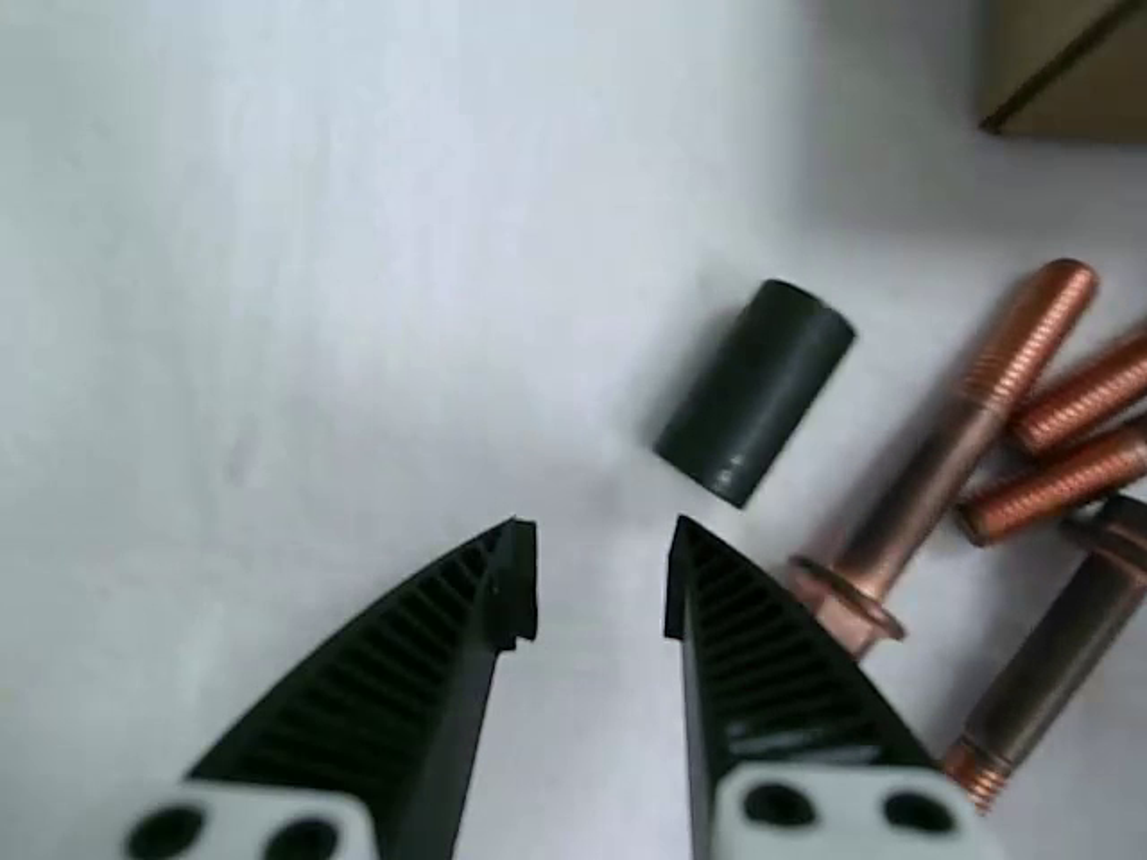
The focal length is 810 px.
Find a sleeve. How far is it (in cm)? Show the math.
Pixel: (753, 391)
Edge pixels: (694, 481), (816, 298)
Span in pixels = √((816 - 694)² + (481 - 298)²) = 220 px
Physical span ≈ 3.5 cm
Depth = focal length · physical span / span in pixels = 810 · 3.5 / 220 = 12.9 cm
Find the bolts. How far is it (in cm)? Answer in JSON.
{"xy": [936, 470], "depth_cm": 13.2}
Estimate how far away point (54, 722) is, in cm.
14.8
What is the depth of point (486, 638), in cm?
11.4
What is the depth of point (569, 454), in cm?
14.6
